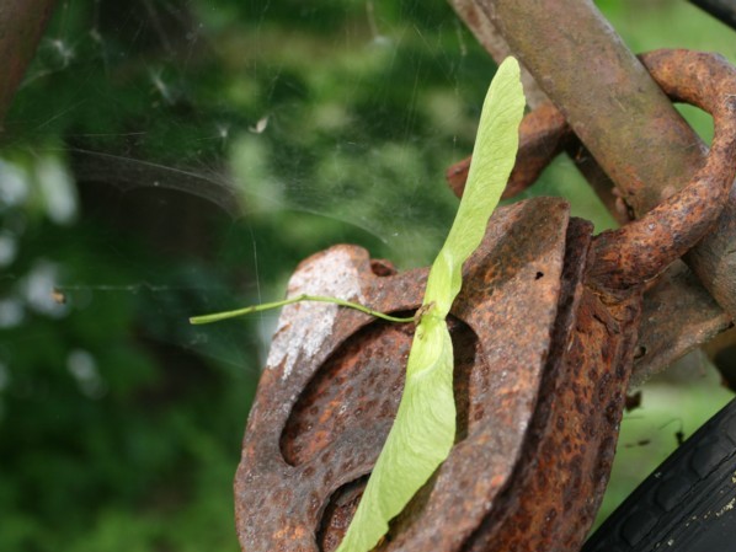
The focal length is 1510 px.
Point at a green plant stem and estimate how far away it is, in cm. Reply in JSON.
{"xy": [291, 301], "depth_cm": 22.8}
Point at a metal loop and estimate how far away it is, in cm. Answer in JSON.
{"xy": [704, 187], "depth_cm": 21.8}
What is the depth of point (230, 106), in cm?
33.0
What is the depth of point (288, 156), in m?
0.342
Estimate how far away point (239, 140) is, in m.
0.332
